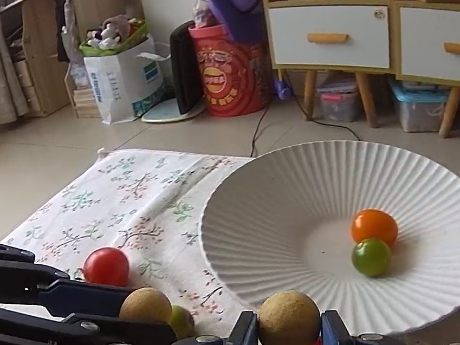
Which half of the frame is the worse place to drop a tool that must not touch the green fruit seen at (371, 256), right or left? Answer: right
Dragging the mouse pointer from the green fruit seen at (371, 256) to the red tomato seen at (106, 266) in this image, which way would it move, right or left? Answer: left
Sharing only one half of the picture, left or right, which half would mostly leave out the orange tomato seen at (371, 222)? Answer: left
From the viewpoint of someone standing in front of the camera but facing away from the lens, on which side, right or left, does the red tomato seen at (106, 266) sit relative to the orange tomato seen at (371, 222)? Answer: left
